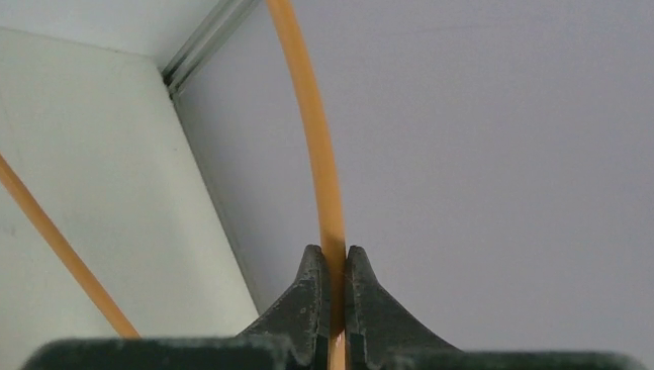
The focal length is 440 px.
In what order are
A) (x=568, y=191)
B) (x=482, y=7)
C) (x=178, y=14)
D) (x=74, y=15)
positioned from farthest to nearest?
(x=178, y=14), (x=74, y=15), (x=482, y=7), (x=568, y=191)

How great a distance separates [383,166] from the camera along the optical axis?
529 mm

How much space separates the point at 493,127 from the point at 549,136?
5.5 cm

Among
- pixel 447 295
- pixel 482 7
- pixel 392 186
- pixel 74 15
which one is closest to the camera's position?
pixel 482 7

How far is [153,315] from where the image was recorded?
19.22 inches

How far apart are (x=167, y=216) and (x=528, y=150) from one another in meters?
0.436

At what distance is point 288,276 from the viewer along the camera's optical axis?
62.3 cm

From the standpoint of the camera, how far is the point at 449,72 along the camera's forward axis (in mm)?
478

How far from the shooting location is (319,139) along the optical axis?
0.133 m

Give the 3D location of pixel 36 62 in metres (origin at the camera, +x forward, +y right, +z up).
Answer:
(0.542, -0.350, 0.148)

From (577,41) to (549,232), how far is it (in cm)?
18.4

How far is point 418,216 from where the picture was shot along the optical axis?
19.98 inches

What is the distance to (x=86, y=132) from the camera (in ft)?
1.783

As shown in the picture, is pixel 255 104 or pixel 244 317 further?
pixel 255 104

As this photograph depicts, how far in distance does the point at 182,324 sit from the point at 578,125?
47.5 cm

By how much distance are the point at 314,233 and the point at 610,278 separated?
1.138ft

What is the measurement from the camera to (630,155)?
0.383 metres

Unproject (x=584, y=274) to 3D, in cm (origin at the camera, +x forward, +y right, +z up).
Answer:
(41.0, 25.2, -8.7)

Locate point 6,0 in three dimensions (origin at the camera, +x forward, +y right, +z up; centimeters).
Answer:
(50.9, -36.0, 20.7)

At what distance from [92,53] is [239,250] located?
0.336m

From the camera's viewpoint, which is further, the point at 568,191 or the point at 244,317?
the point at 244,317

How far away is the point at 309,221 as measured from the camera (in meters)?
0.598

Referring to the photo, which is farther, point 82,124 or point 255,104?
point 255,104
